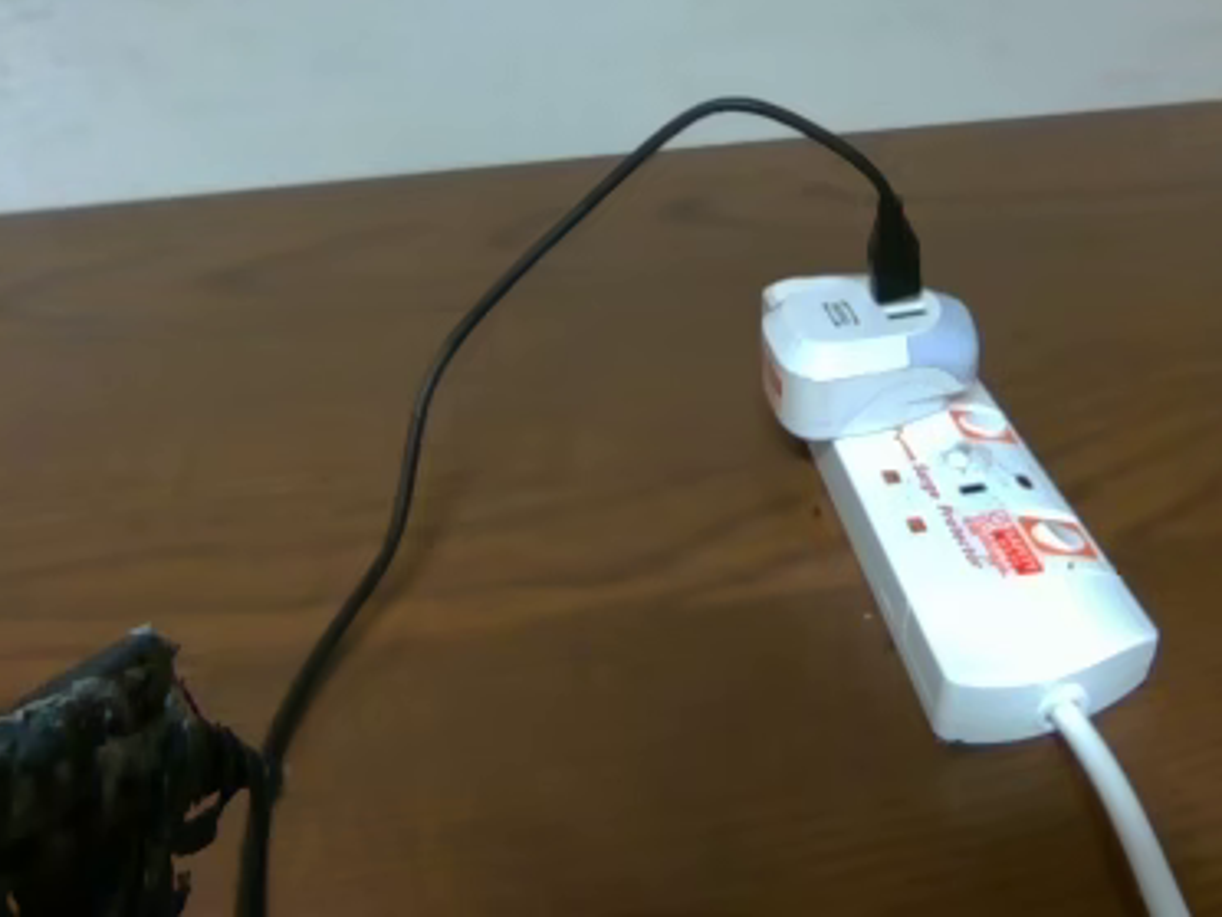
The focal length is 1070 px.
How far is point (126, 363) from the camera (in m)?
0.443
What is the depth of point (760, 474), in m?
0.373
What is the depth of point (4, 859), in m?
0.069
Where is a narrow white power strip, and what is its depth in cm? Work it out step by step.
Pixel: (1019, 632)
Opposite edges: (928, 710), (1140, 612)
Span in pixels = √((1140 - 928)² + (710 - 612)²) = 234 px
True span ≈ 6.4 cm
Depth = focal length × true span / span in pixels = 1070 × 6.4 / 234 = 29.3 cm
